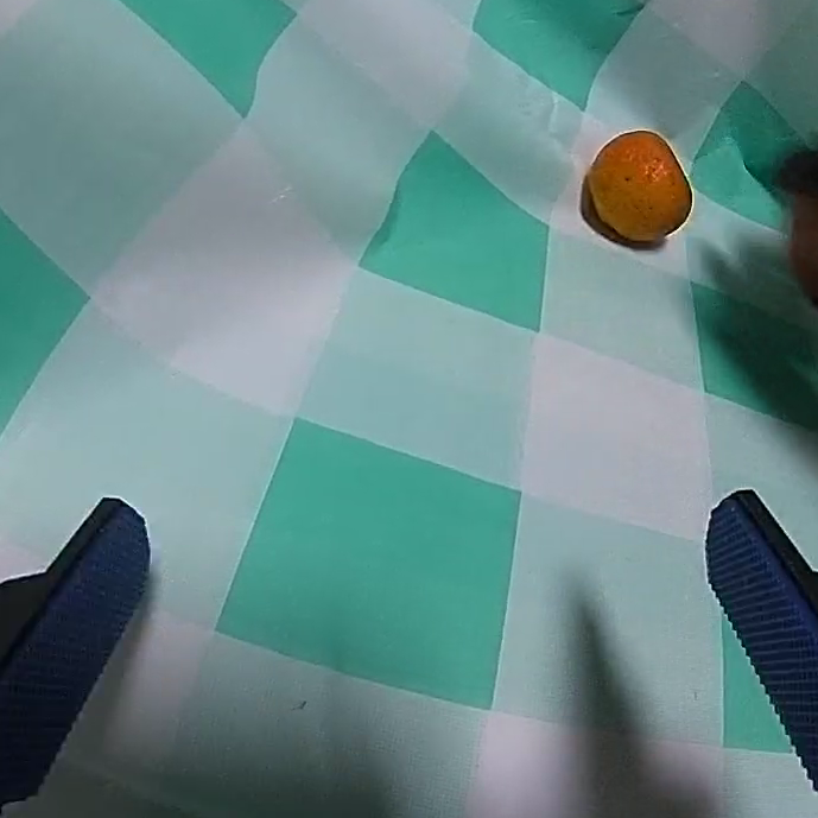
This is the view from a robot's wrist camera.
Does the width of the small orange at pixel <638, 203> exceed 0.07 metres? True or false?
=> false
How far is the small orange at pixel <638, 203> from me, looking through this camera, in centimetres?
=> 24.7 centimetres, roughly.
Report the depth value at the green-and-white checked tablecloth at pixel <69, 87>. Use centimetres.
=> 13.6 centimetres from the camera.
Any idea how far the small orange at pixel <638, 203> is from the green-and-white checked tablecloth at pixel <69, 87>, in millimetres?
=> That's roughly 186 millimetres.
